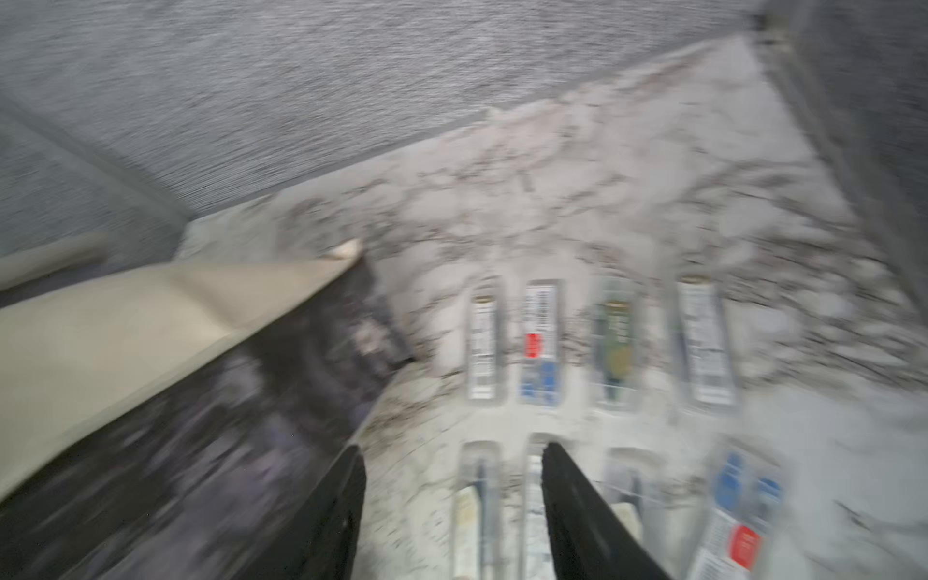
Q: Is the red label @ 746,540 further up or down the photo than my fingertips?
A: down
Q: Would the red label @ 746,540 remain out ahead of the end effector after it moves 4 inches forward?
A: no
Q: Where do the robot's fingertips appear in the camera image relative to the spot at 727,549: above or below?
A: above
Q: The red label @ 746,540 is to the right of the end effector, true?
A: yes
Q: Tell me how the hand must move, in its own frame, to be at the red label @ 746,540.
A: right by 8.5 inches, then down by 7.0 inches, then forward by 3.0 inches
